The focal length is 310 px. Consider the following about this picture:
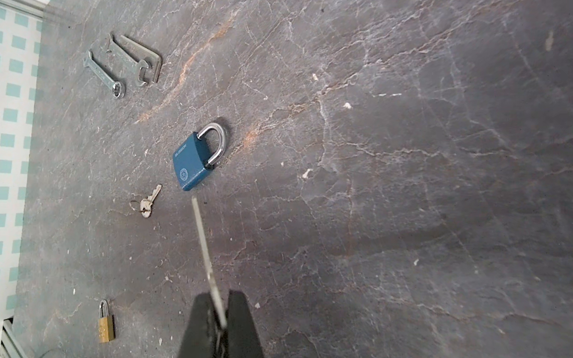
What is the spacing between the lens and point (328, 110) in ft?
0.664

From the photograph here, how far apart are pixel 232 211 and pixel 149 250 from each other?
0.127m

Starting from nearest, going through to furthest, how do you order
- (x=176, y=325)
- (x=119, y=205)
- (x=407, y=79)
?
(x=407, y=79) → (x=176, y=325) → (x=119, y=205)

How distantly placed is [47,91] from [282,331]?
661 millimetres

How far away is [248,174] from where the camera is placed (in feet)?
0.781

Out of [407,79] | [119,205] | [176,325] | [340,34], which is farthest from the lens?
[119,205]

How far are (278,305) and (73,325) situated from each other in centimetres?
37.1

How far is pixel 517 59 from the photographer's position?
155mm

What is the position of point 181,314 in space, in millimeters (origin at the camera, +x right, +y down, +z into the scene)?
(-96, 113, 277)

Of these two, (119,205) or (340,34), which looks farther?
(119,205)

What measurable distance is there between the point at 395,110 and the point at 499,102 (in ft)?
0.139

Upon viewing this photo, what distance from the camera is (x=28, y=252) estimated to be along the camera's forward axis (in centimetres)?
56.7

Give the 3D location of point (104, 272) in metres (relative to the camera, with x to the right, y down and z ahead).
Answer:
(-0.229, 0.111, 0.365)

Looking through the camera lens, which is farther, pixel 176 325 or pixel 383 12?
pixel 176 325

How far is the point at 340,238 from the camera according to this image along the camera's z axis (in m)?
0.198

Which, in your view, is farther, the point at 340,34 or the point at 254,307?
the point at 254,307

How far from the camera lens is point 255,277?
23.2cm

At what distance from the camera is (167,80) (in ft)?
0.994

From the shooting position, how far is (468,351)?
0.166 m

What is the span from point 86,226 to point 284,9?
0.381 meters

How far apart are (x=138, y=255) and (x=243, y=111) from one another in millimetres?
196

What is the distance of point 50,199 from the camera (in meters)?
0.504

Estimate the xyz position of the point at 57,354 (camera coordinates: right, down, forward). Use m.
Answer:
(-0.346, 0.249, 0.438)
